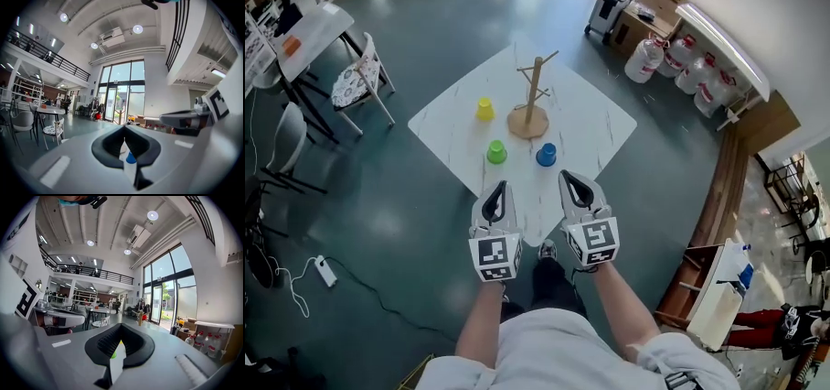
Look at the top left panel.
The spot at pixel (x=101, y=100) has a depth from the camera of 3.8 meters.
Relative to the camera, the spot at pixel (x=87, y=71) is deeper than the spot at pixel (x=140, y=52) by 1.2 meters.
Looking through the camera, the spot at pixel (x=107, y=73) is about 4.6 meters away.
The spot at pixel (x=87, y=86) is at a depth of 4.5 meters.
